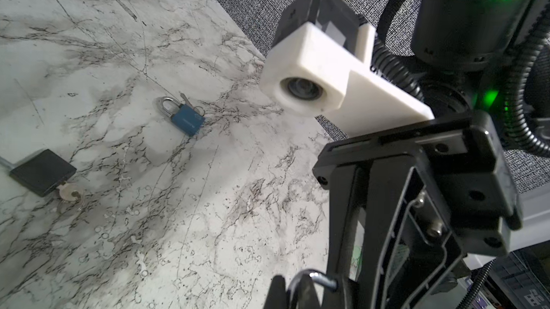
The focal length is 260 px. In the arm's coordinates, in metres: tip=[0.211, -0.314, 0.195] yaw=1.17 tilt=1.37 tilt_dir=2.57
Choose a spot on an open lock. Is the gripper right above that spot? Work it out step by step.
Open lock: pixel (42, 170)
Where the gripper would land: (287, 293)
Offset right in the picture ≈ -0.119 m
Offset up in the picture ≈ 0.117 m
Picture right, in the arm's axes = (cos(yaw), sin(yaw)) = (cos(1.17), sin(1.17)) = (0.390, 0.921)
Picture up, in the arm's axes = (-sin(yaw), cos(yaw)) = (-0.921, 0.390)
Move = offset right × picture right + offset up × picture up = -0.119 × (0.390, 0.921) + 0.117 × (-0.921, 0.390) = (-0.154, -0.064) m
Target = tip + move = (0.211, -0.314) + (-0.154, -0.064) = (0.057, -0.378) m
Distance to move = √((-0.154)² + (-0.064)²) = 0.167 m
Lined up (within 0.02 m)? 0.167 ≥ 0.02, so no
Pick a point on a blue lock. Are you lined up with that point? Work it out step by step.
Blue lock: pixel (188, 121)
Where the gripper would land: (287, 293)
Offset right in the picture ≈ -0.029 m
Offset up in the picture ≈ 0.250 m
Picture right, in the arm's axes = (cos(yaw), sin(yaw)) = (cos(1.17), sin(1.17)) = (0.390, 0.921)
Picture up, in the arm's axes = (-sin(yaw), cos(yaw)) = (-0.921, 0.390)
Move = offset right × picture right + offset up × picture up = -0.029 × (0.390, 0.921) + 0.250 × (-0.921, 0.390) = (-0.242, 0.071) m
Target = tip + move = (0.211, -0.314) + (-0.242, 0.071) = (-0.031, -0.243) m
Distance to move = √((-0.242)² + 0.071²) = 0.252 m
Lined up (within 0.02 m)? 0.252 ≥ 0.02, so no
